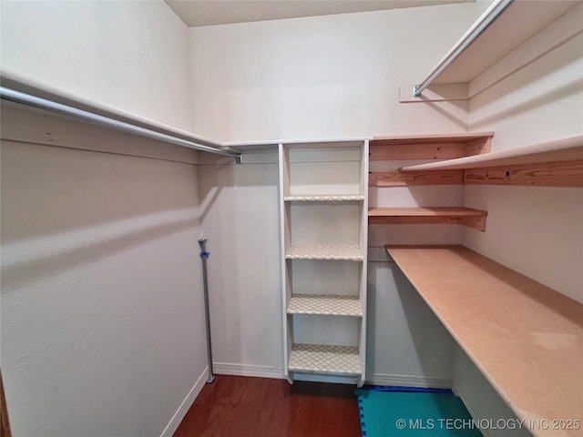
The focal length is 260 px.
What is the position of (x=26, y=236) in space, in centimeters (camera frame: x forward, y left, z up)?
(84, 87, -6)

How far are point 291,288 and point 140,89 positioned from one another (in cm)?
154

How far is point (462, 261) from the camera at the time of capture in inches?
57.8

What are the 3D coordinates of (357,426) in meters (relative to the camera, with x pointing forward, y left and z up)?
(1.64, -0.42, -1.33)

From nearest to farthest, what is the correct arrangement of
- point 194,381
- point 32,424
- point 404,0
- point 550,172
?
point 32,424 < point 550,172 < point 404,0 < point 194,381

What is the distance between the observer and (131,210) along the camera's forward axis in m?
1.28

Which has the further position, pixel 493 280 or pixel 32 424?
pixel 493 280

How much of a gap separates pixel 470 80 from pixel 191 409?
9.47 ft

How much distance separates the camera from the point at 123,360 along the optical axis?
48.1 inches

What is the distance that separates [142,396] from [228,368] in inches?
34.2

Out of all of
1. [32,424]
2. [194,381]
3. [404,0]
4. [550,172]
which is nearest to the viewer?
[32,424]

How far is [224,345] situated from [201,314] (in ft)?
1.15

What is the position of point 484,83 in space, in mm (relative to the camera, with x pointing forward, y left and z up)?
(1501, -1131, 794)

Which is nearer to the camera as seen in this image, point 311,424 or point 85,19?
point 85,19

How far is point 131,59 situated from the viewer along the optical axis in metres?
1.30

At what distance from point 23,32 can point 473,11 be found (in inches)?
89.1

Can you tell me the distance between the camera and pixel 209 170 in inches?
76.5

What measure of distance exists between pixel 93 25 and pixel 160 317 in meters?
1.46

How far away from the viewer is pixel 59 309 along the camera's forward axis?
94cm

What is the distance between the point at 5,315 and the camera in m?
0.79

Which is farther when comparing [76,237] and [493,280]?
[493,280]

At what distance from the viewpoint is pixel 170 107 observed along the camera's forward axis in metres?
1.63

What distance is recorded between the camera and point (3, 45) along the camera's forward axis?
0.79 m
